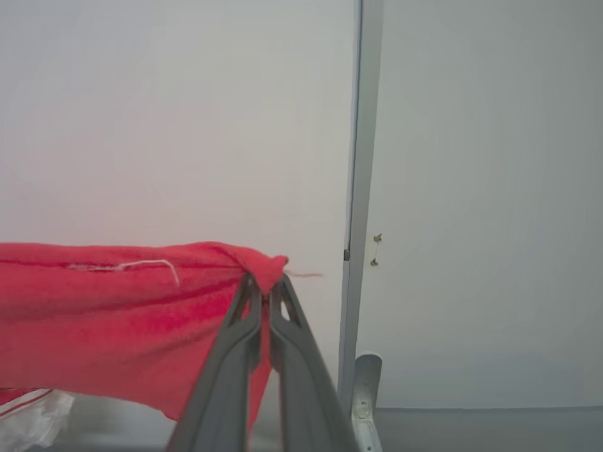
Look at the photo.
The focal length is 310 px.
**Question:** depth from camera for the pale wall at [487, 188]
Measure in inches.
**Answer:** 19.3 in.

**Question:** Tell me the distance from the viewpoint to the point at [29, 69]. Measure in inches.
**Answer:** 13.4 in.

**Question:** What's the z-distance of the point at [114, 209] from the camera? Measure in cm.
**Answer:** 38.9 cm.

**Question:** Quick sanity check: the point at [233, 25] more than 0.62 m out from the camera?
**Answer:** No.

